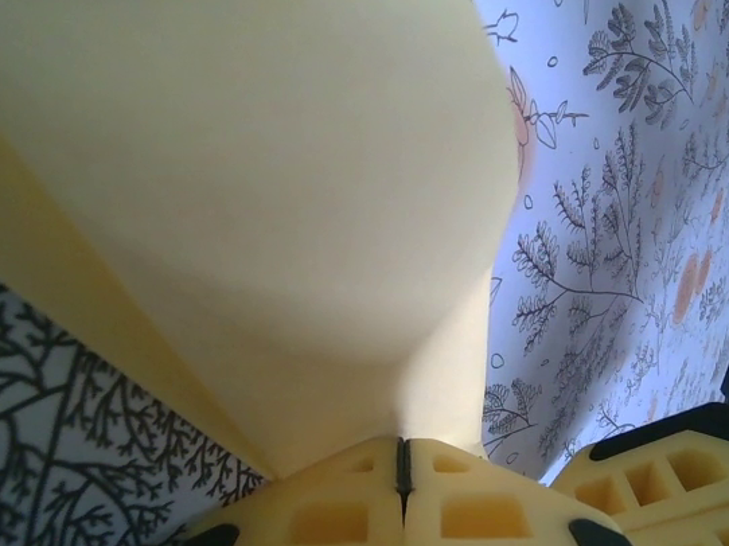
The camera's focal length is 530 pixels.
Q1. i need the depth for the spot at (635, 27)
Report lengths in centimetres. Leave out the unit.
A1. 13.8

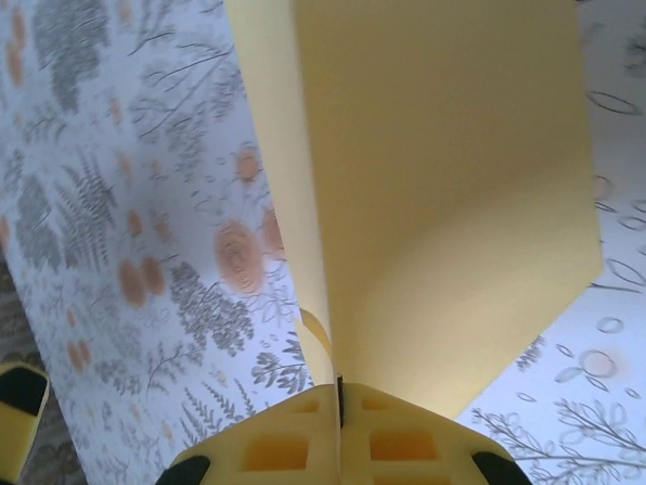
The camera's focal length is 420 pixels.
Q2. i need the depth for the spot at (565, 468)
Report lengths in centimetres. Leave out the unit.
A2. 14.2

